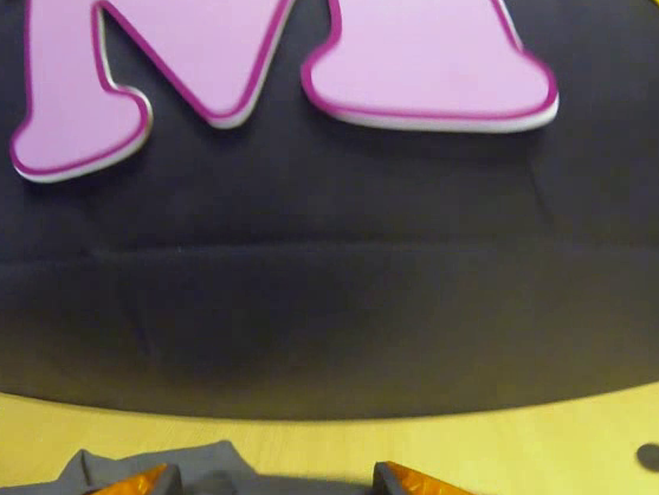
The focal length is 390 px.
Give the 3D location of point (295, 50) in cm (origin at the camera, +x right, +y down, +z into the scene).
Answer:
(-1.5, -13.4, 19.6)

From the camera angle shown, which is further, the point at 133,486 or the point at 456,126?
the point at 456,126

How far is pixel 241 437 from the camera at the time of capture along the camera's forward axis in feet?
1.144

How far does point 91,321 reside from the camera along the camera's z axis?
0.293 metres

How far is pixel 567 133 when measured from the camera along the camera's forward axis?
22.4 cm

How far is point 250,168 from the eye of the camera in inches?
9.08

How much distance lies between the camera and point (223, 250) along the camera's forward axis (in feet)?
0.856

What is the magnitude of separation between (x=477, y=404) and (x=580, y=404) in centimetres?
16.3

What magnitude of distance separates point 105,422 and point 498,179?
1.645 ft

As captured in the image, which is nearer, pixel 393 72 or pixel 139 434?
pixel 393 72

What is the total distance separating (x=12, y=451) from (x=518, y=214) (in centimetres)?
60.9

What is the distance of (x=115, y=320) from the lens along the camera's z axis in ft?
0.958

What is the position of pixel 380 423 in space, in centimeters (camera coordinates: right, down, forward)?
(6.2, 21.5, 37.2)

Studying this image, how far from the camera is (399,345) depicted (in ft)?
1.032

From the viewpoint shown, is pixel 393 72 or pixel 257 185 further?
pixel 257 185

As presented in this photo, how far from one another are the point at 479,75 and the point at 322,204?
0.143 metres

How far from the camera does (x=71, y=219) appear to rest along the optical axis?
0.243 meters

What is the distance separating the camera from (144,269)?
10.47 inches

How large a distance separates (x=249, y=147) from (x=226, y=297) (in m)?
0.133

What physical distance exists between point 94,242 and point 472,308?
312mm

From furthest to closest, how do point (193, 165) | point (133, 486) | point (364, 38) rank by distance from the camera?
point (193, 165) → point (364, 38) → point (133, 486)

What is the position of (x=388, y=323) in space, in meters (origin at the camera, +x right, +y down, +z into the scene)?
(0.050, 0.069, 0.302)

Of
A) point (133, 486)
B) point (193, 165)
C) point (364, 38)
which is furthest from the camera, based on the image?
point (193, 165)
